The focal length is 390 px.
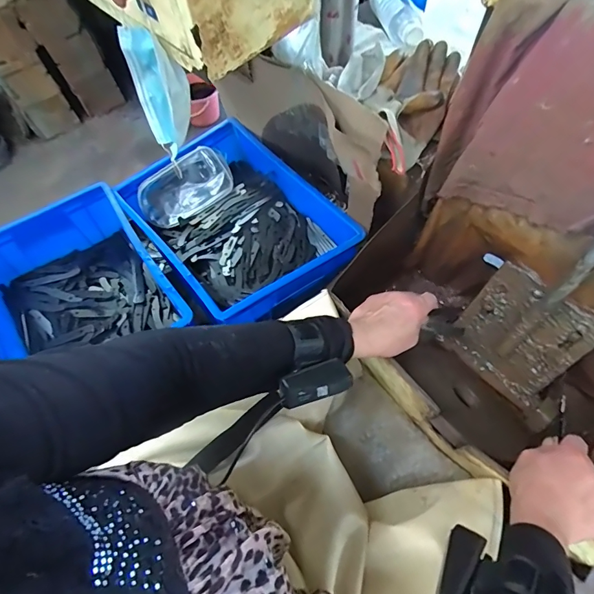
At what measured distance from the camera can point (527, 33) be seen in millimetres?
440

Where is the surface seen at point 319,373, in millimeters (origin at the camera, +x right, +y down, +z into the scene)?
(23, 76, 389)

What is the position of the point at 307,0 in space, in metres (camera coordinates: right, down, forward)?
(0.014, -0.383, 0.504)

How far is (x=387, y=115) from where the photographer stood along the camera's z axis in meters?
0.537

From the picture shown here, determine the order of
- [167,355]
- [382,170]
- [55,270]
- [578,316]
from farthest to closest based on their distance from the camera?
1. [55,270]
2. [382,170]
3. [578,316]
4. [167,355]

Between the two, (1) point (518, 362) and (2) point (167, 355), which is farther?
(1) point (518, 362)

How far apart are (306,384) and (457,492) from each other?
23.6 centimetres

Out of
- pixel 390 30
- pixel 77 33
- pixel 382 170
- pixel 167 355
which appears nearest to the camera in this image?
pixel 167 355

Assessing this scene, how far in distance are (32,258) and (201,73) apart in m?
0.562

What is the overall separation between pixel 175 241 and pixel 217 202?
0.120 meters

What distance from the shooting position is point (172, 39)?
0.470 metres

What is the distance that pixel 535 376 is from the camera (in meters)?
0.569

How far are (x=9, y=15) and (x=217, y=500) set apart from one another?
1.915 metres

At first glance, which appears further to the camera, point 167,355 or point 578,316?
point 578,316

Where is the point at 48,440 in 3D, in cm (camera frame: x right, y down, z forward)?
(-14.5, 8.4, 22.9)

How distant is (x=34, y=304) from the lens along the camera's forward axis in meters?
0.737

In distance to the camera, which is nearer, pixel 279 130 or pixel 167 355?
pixel 167 355

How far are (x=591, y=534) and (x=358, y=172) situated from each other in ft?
1.667

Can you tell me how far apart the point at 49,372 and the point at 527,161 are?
0.519 metres

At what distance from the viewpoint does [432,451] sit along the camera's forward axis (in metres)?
0.536

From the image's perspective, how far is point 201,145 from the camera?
31.46 inches

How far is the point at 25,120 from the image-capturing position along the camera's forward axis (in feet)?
6.265

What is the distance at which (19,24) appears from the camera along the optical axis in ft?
4.854
